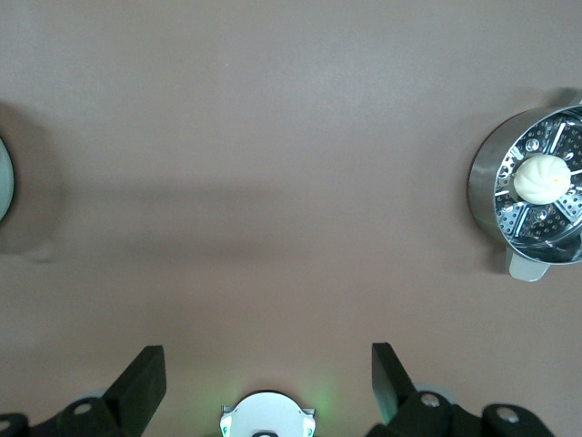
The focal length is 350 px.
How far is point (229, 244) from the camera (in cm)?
61.3
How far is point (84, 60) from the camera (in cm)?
53.6
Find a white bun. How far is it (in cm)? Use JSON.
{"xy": [540, 177], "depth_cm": 54.6}
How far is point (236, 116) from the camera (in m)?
0.557
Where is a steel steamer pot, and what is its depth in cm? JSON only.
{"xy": [482, 197], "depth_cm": 55.0}
